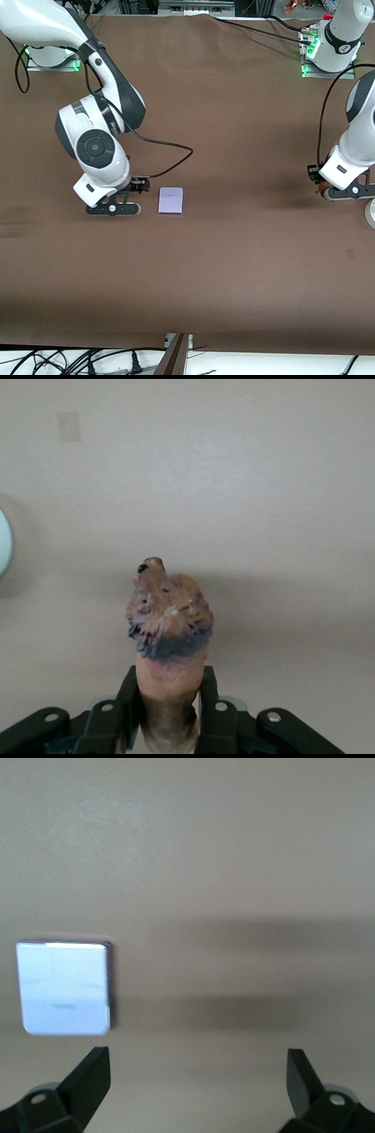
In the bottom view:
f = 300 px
1. Does the end effector need a leftward or rightward shift to align with the phone located at <63, 987>?
left
2. Does the TCP fall short of the phone located at <63, 987> after 5 cm along its heading? (Y/N)
Y
